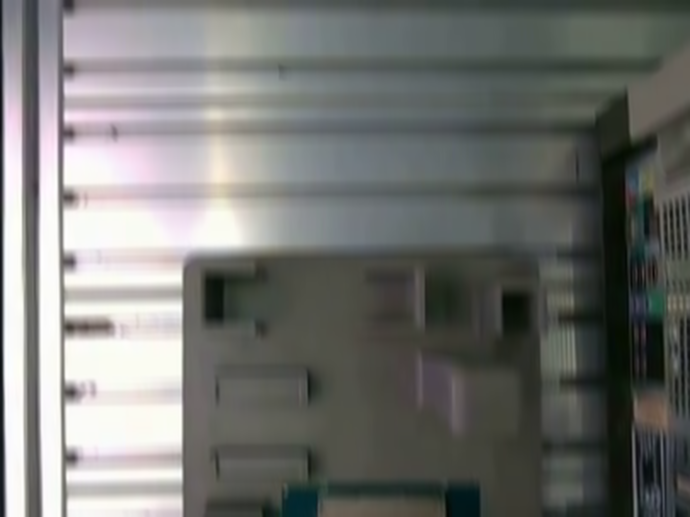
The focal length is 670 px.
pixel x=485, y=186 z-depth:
426 millimeters
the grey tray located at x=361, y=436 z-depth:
400 millimeters
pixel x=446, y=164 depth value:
426 millimeters
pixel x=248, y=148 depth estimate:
422 millimeters
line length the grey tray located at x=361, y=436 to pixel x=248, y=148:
189 millimeters
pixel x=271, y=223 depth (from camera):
417 millimeters
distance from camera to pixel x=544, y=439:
411 millimeters
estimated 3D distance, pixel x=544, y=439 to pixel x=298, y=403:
155 millimeters
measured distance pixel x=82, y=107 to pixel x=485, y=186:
255 millimeters
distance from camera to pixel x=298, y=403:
399 millimeters
